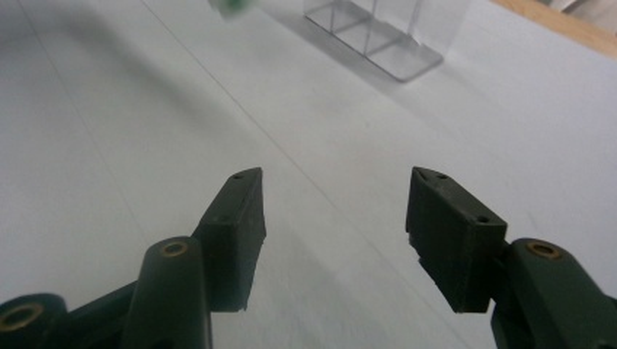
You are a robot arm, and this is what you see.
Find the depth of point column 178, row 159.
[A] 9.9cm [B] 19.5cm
[B]

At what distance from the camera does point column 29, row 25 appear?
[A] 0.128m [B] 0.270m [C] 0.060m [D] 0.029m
[B]

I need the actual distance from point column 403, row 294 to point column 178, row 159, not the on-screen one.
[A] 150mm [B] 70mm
[A]

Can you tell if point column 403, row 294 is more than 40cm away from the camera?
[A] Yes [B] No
[B]

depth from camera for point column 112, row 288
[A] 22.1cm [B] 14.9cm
[B]

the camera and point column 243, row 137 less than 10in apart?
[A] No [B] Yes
[B]

